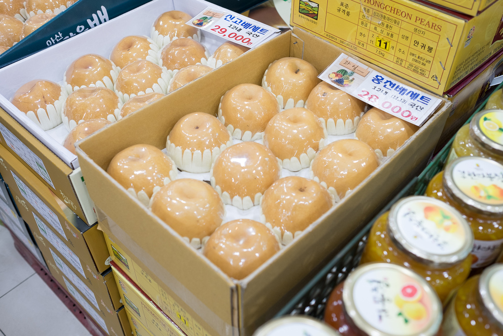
Q1. The price tag at (380, 90) — real length? A rough figure will do.
A1. 177 mm

Q2. What's the real length of the jar label at (431, 227), longest dimension? A rough figure will do.
A2. 73 mm

Q3. Report the depth value at the price tag at (380, 90). A rough figure will do.
A3. 913 mm

Q4. Give me the range from the camera to the glass jar at (423, 242). A rough figure will do.
A4. 553 mm

